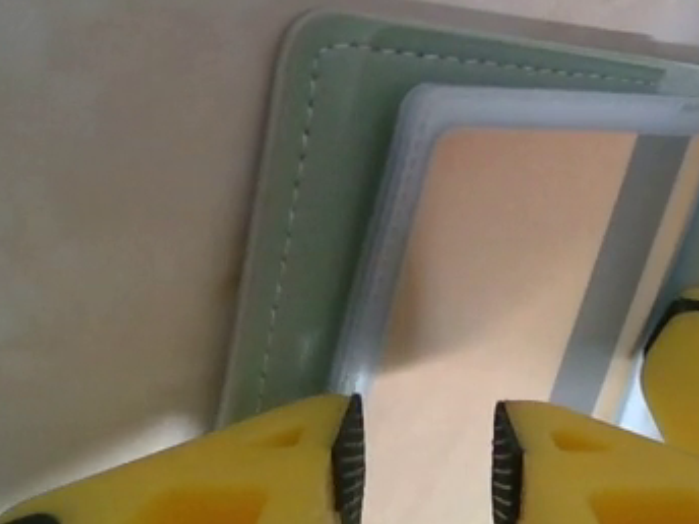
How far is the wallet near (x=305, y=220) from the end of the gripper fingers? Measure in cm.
3 centimetres
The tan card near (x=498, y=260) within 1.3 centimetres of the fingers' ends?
nope
